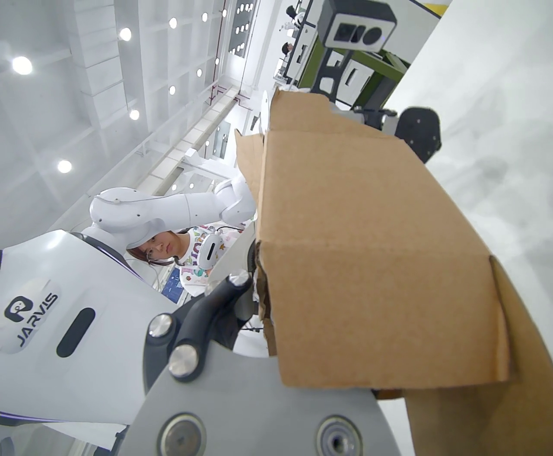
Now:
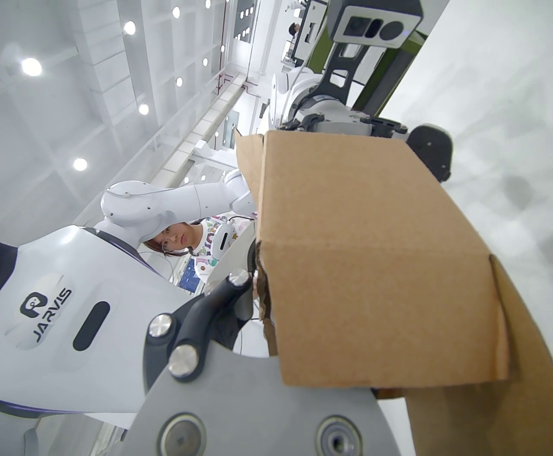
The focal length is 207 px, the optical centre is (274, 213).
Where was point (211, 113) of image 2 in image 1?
[202, 122]
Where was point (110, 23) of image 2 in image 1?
[106, 28]
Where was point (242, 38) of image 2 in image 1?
[236, 52]
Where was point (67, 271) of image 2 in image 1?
[54, 276]
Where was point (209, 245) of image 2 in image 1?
[195, 255]
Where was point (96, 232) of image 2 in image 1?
[84, 237]
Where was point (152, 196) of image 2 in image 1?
[142, 204]
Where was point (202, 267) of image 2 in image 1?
[187, 277]
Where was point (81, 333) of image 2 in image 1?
[65, 339]
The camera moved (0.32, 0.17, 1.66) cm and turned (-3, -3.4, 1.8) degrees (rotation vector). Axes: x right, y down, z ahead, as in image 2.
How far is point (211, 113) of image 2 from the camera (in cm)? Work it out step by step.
Same point in image 1: (202, 122)
Lens distortion: small
Without the rotation = (202, 122) rotated by (3, 3.4, -1.8) degrees = (211, 113)
Shift in x = 211 − 211 = 0 px, too small to triangulate
Estimated depth ≈ 572.2 cm
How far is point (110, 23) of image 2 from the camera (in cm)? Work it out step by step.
Same point in image 1: (106, 28)
Lens distortion: too large to triangulate
Estimated depth ≈ 314.9 cm
